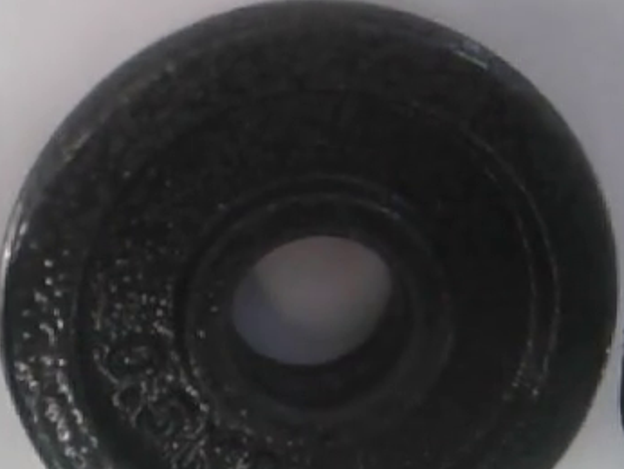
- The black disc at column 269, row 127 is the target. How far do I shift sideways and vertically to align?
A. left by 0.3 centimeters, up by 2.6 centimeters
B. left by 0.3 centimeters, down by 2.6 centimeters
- A
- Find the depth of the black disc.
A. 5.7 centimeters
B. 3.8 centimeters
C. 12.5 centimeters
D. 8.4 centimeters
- C
